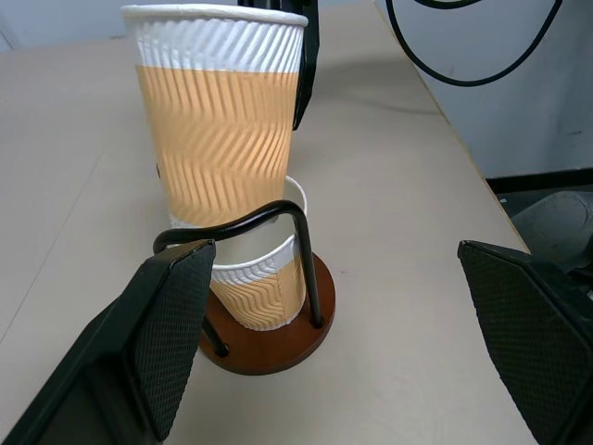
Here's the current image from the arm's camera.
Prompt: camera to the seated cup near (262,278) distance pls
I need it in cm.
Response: 17.1 cm

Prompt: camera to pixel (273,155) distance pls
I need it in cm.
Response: 15.3 cm

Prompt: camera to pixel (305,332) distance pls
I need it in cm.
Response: 21.9 cm

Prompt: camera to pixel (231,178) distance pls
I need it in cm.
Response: 14.8 cm

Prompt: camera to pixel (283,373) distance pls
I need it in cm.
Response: 23.4 cm

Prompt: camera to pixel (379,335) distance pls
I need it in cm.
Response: 24.1 cm

